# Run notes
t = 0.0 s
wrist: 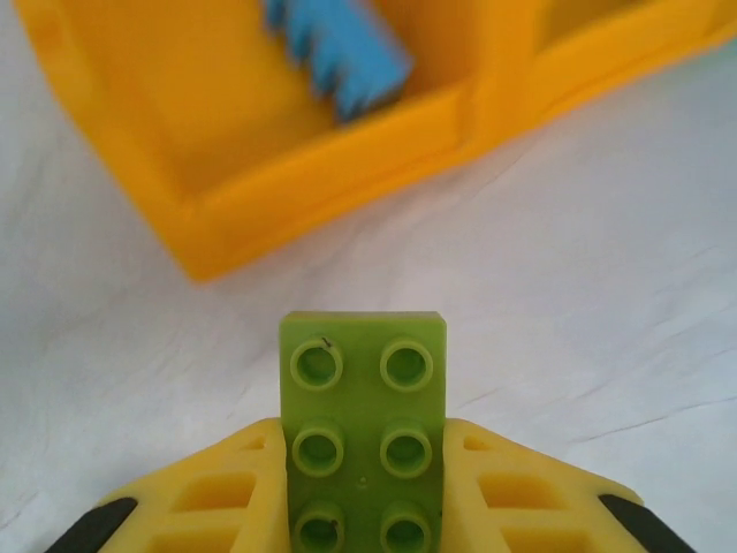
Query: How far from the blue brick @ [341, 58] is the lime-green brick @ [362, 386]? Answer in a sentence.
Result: The 3D distance between the lime-green brick @ [362, 386] and the blue brick @ [341, 58] comes to 120 millimeters.
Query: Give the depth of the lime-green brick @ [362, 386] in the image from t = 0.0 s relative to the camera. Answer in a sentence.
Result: Relative to the camera, the lime-green brick @ [362, 386] in the image from t = 0.0 s sits at a depth of 83 millimeters.
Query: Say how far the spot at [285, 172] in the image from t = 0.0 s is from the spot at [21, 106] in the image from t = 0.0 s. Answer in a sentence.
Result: The spot at [21, 106] in the image from t = 0.0 s lies at a distance from the spot at [285, 172] in the image from t = 0.0 s of about 119 millimeters.
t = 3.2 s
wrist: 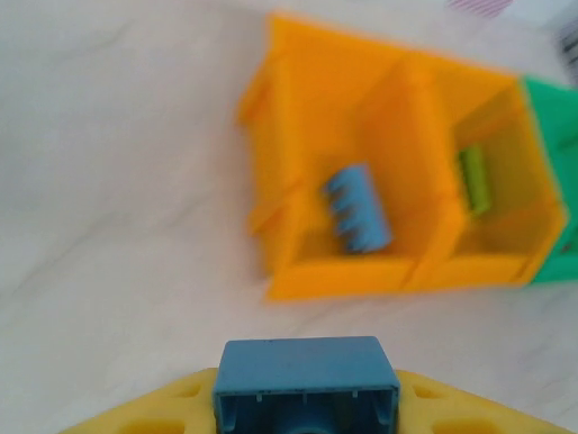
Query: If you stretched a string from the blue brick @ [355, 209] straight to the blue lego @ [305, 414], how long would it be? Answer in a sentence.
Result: The distance of the blue brick @ [355, 209] from the blue lego @ [305, 414] is about 251 millimeters.
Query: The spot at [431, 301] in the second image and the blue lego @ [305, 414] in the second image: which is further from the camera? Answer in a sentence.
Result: Of the spot at [431, 301] in the second image and the blue lego @ [305, 414] in the second image, the more remote from the camera is the spot at [431, 301] in the second image.
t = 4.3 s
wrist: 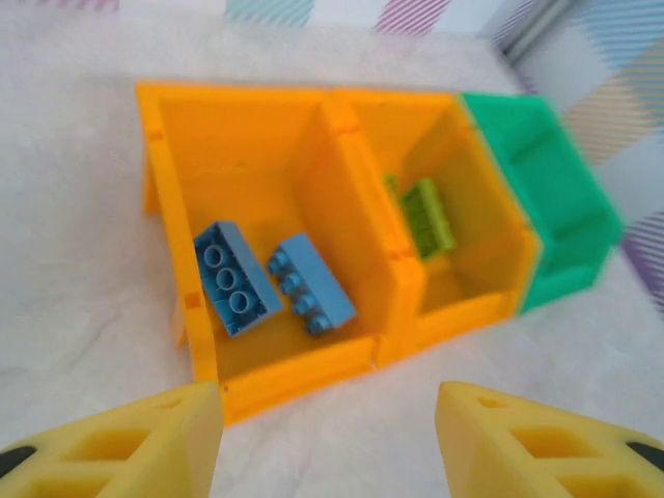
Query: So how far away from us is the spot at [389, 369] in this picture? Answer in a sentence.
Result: The distance from the camera to the spot at [389, 369] is 288 millimeters.
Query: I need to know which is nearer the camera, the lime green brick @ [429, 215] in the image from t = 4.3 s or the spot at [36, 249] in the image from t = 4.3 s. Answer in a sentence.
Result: For the lime green brick @ [429, 215] in the image from t = 4.3 s versus the spot at [36, 249] in the image from t = 4.3 s, closer to the camera is the spot at [36, 249] in the image from t = 4.3 s.
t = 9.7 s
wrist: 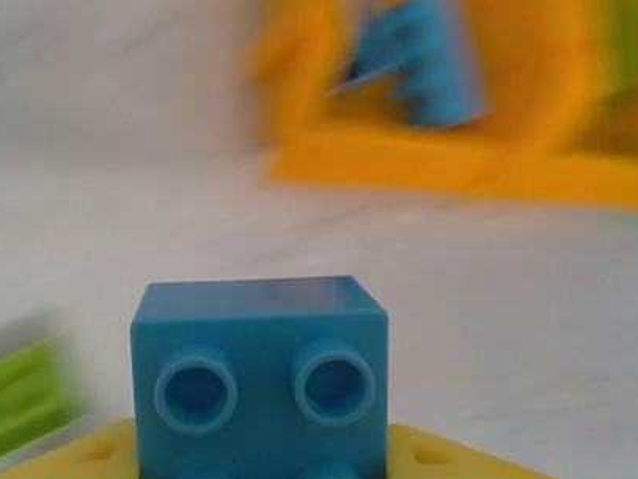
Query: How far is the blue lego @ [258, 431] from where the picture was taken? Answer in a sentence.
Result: The picture puts the blue lego @ [258, 431] at a depth of 72 millimeters.
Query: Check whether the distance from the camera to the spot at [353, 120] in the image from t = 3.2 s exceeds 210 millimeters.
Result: yep
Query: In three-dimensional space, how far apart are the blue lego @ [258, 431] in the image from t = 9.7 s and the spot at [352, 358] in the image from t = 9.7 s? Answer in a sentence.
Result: From the blue lego @ [258, 431] in the image from t = 9.7 s to the spot at [352, 358] in the image from t = 9.7 s it is 14 millimeters.
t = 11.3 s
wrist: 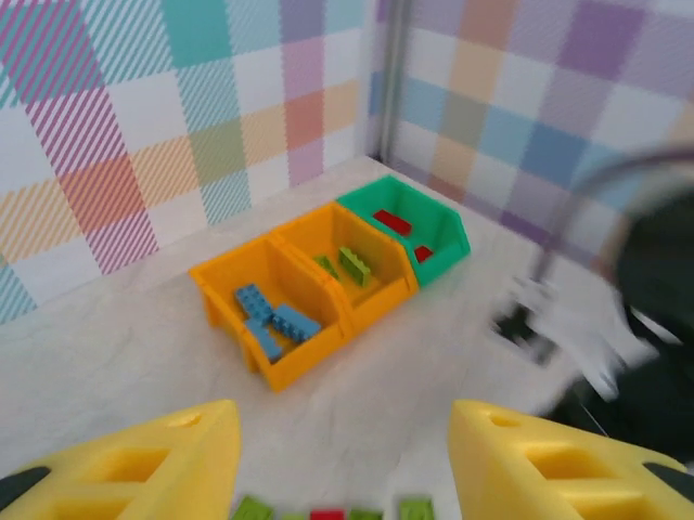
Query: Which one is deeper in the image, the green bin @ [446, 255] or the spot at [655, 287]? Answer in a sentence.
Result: Given the spot at [655, 287] and the green bin @ [446, 255], the farther one from the lens is the green bin @ [446, 255].
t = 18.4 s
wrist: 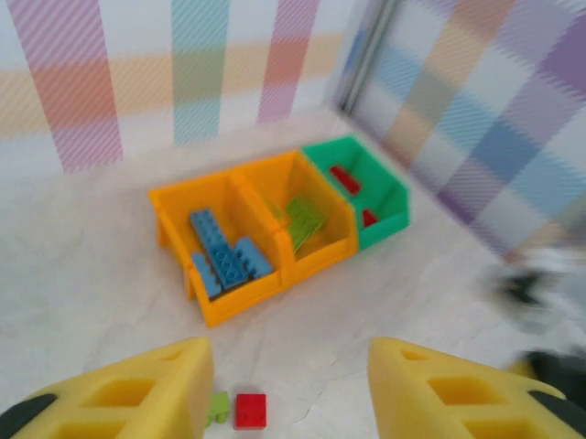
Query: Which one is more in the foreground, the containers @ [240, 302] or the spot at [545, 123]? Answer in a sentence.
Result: Checking the containers @ [240, 302] against the spot at [545, 123], the one with less depth is the containers @ [240, 302].
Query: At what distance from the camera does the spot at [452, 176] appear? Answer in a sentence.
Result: Along the camera's viewing axis, the spot at [452, 176] is 726 millimeters out.
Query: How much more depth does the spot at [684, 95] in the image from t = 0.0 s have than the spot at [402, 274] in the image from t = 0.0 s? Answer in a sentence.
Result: Along the optical axis, the spot at [684, 95] in the image from t = 0.0 s is offset behind the spot at [402, 274] in the image from t = 0.0 s by 30 millimeters.
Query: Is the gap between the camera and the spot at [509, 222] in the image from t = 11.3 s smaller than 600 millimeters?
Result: nope
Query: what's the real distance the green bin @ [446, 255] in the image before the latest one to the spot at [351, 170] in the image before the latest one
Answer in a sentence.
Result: The distance separating the green bin @ [446, 255] in the image before the latest one and the spot at [351, 170] in the image before the latest one is roughly 330 millimeters.
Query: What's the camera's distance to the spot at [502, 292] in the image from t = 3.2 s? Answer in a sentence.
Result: In camera coordinates, the spot at [502, 292] in the image from t = 3.2 s has a depth of 395 millimeters.
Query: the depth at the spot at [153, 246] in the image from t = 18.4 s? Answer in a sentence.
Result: The spot at [153, 246] in the image from t = 18.4 s has a depth from the camera of 489 millimeters.
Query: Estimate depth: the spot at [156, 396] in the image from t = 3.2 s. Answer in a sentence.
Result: The distance from the camera to the spot at [156, 396] in the image from t = 3.2 s comes out to 78 millimeters.
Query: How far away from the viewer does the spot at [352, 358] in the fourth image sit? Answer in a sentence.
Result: In camera coordinates, the spot at [352, 358] in the fourth image has a depth of 71 millimeters.
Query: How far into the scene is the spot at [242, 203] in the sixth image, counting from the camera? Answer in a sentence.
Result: Looking through the camera, the spot at [242, 203] in the sixth image is about 491 millimeters away.
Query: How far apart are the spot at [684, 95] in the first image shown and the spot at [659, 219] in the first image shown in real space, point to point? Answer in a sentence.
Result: The vector from the spot at [684, 95] in the first image shown to the spot at [659, 219] in the first image shown has a length of 65 millimeters.
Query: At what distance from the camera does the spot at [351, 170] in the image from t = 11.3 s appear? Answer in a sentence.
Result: The spot at [351, 170] in the image from t = 11.3 s is at a depth of 865 millimeters.
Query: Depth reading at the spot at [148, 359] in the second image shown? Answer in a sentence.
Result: Seen from the camera, the spot at [148, 359] in the second image shown lies at a depth of 258 millimeters.
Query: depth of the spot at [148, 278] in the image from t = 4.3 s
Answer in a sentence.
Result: Looking through the camera, the spot at [148, 278] in the image from t = 4.3 s is about 249 millimeters away.
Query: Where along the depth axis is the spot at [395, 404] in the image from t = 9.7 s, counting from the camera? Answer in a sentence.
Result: The camera is separated from the spot at [395, 404] in the image from t = 9.7 s by 292 millimeters.
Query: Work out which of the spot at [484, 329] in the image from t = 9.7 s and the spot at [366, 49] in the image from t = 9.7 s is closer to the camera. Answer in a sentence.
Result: In the comparison between the spot at [484, 329] in the image from t = 9.7 s and the spot at [366, 49] in the image from t = 9.7 s, the closer to the camera is the spot at [366, 49] in the image from t = 9.7 s.
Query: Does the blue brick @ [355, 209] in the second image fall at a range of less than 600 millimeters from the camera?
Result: yep
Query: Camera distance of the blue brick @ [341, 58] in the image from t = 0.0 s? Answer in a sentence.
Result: The blue brick @ [341, 58] in the image from t = 0.0 s appears at a camera distance of 155 millimeters.
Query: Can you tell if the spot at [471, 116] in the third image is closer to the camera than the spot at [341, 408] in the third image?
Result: nope
